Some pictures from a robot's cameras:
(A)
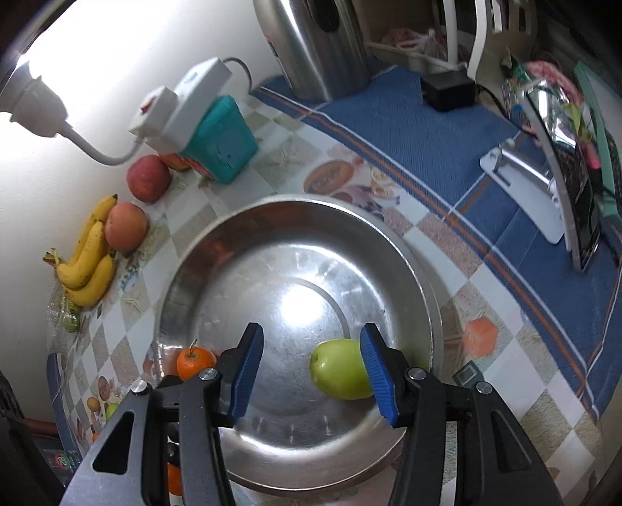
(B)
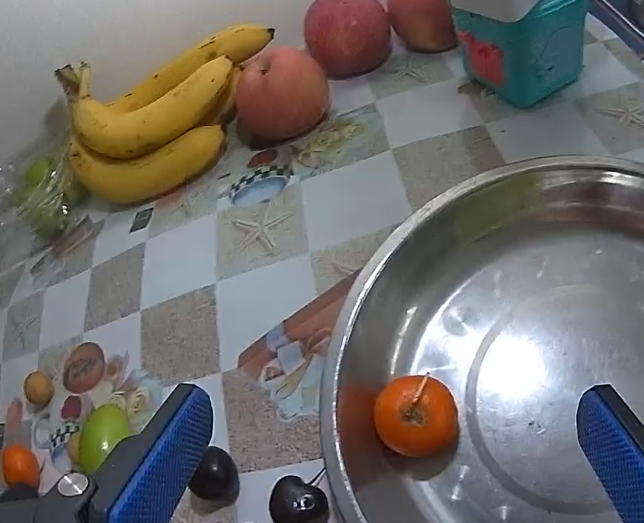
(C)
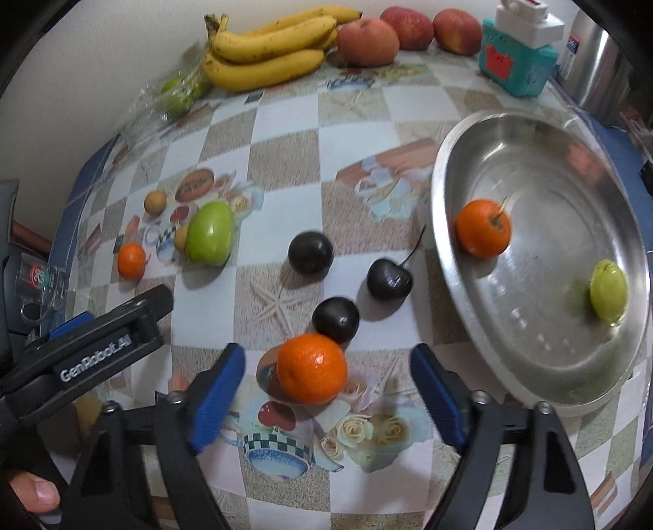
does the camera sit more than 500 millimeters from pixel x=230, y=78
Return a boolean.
false
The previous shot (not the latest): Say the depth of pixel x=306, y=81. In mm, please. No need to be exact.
Approximately 311 millimeters.
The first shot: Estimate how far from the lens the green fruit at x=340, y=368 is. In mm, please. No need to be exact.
Roughly 129 millimeters from the viewpoint.
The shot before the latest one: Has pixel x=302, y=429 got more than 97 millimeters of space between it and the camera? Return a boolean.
true
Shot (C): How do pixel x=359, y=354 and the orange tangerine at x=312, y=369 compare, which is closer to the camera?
The orange tangerine at x=312, y=369 is closest.
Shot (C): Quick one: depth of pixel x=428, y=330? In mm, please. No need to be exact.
141 millimeters from the camera.
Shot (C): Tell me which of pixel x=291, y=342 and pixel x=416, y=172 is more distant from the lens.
My answer is pixel x=416, y=172.
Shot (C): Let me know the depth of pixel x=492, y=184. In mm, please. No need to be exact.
I'd say 149 millimeters.
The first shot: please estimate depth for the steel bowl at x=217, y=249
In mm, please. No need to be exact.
207 millimeters from the camera.
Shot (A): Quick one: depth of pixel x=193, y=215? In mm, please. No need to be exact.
About 263 millimeters.
